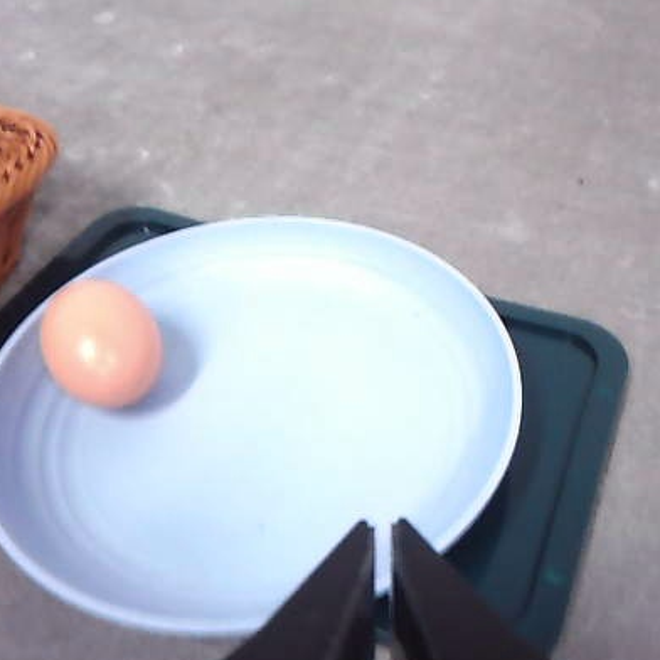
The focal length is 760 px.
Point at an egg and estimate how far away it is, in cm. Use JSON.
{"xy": [101, 344], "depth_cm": 27.6}
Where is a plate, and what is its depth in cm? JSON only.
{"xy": [337, 388], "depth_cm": 30.7}
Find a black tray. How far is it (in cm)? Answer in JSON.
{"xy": [521, 551], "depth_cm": 26.2}
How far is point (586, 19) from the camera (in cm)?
53.6
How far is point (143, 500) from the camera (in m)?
0.273
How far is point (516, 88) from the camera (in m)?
0.476
